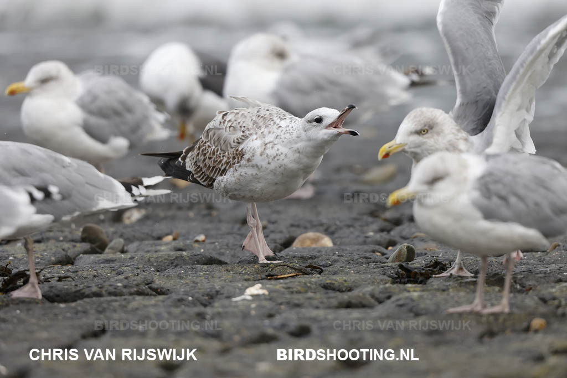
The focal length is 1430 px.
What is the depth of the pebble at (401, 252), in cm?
1009.4
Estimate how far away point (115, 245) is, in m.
11.992
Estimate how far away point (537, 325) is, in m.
6.625
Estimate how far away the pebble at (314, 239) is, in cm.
1202.3
